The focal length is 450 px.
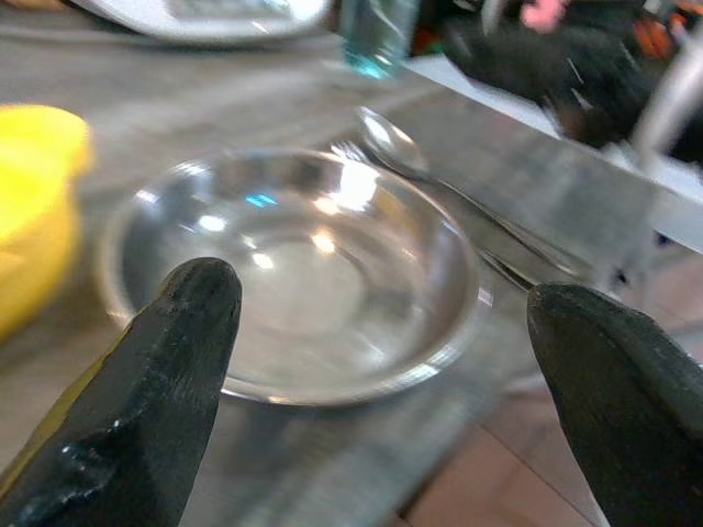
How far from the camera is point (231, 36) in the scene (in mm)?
452

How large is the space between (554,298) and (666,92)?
0.148 m

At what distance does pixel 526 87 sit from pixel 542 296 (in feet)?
0.479

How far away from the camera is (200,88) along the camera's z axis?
1.254 ft

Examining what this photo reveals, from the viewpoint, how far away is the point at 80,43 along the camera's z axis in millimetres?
415

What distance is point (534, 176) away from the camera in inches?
14.17

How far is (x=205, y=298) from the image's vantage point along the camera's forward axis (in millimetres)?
82

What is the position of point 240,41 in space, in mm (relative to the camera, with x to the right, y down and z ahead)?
(-120, -232, 465)

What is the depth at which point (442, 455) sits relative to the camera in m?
0.174

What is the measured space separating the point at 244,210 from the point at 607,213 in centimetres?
26.8

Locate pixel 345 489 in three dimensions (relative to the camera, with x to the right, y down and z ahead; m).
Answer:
(-0.003, 0.079, 0.156)

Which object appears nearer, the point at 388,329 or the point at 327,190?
the point at 388,329

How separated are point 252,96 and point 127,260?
0.252 m

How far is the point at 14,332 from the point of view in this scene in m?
0.178

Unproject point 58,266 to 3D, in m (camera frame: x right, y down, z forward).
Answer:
(-0.112, 0.001, 0.168)

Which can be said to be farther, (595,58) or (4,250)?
(595,58)

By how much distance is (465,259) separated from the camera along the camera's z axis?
217mm

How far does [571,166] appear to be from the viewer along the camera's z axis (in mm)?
388

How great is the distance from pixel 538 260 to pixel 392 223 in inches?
3.79

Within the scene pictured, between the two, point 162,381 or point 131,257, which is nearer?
point 162,381

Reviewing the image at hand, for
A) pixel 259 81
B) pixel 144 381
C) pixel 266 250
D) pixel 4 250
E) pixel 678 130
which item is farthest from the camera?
pixel 259 81

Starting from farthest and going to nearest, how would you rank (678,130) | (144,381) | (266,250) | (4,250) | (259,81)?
(259,81) > (266,250) > (678,130) > (4,250) > (144,381)

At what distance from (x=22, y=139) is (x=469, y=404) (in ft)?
0.720
